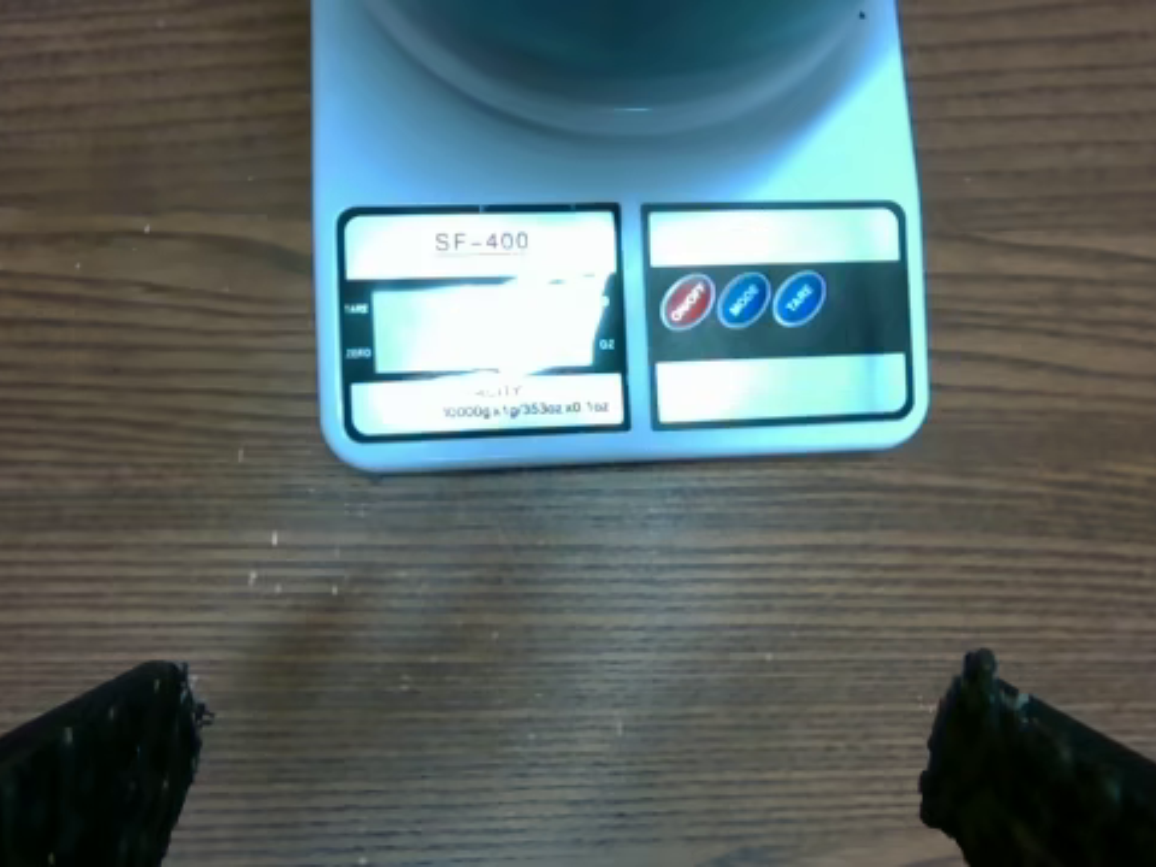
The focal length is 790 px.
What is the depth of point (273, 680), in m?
0.19
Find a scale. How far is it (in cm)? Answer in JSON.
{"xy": [620, 244], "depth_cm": 19.3}
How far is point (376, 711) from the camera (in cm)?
19.1
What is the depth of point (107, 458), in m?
0.19
